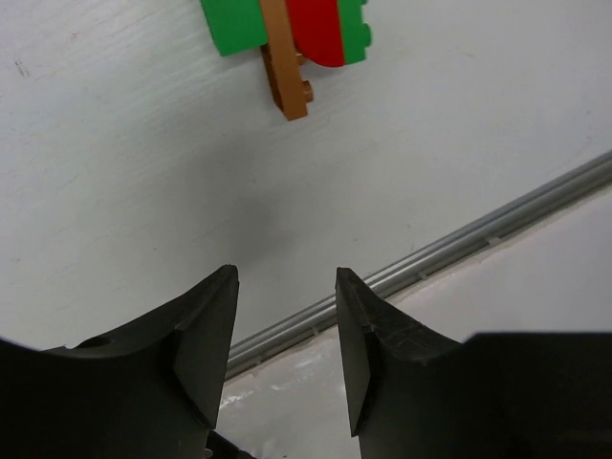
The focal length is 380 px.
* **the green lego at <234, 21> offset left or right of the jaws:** Left 2 cm.
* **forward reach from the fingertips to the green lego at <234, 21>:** 6 cm.
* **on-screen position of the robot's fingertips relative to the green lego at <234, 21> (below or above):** Below.
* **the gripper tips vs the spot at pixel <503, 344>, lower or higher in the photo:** Higher.
